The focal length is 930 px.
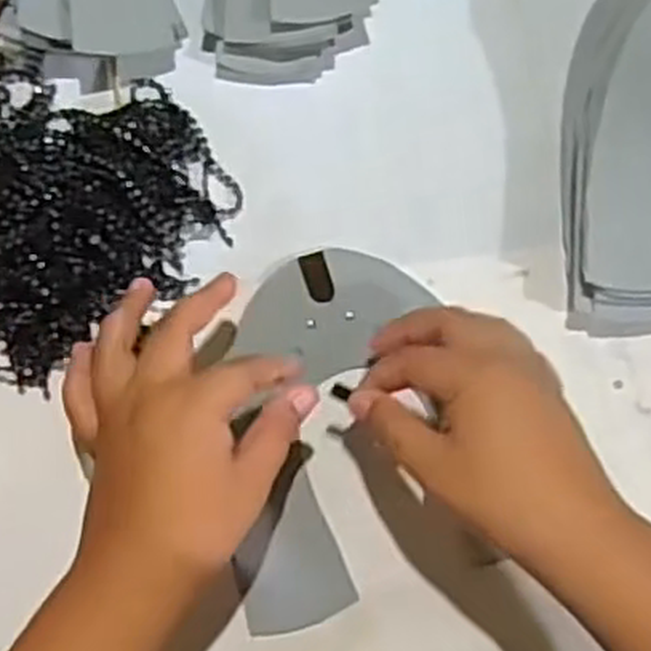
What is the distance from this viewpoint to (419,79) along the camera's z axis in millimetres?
489

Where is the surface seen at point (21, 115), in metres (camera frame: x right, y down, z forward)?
(-0.156, -0.108, 0.465)

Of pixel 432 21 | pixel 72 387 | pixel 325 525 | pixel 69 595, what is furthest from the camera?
pixel 432 21

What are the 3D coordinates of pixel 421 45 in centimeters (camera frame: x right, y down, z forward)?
(5.1, -14.9, 49.3)

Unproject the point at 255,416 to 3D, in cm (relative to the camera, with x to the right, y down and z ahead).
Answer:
(-2.9, 3.7, 38.8)

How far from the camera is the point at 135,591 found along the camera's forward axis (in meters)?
0.349

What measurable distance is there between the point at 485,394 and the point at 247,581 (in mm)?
146

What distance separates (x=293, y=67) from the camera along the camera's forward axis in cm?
47.9

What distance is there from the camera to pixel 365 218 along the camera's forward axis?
1.571ft

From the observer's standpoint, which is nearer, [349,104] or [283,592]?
[283,592]

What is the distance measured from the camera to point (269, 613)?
1.423 ft

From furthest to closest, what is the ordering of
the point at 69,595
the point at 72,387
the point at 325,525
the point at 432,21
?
the point at 432,21 > the point at 325,525 > the point at 72,387 > the point at 69,595

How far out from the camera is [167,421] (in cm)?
36.4

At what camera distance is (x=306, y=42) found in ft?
1.553

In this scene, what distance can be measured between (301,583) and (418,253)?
16.9cm

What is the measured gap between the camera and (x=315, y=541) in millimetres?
443

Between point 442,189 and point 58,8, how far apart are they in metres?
0.214

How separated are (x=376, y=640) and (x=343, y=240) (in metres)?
0.189

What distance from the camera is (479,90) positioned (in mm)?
490

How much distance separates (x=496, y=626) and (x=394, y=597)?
0.157ft

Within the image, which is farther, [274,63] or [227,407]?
[274,63]

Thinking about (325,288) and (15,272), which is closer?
(15,272)

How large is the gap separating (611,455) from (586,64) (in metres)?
0.200
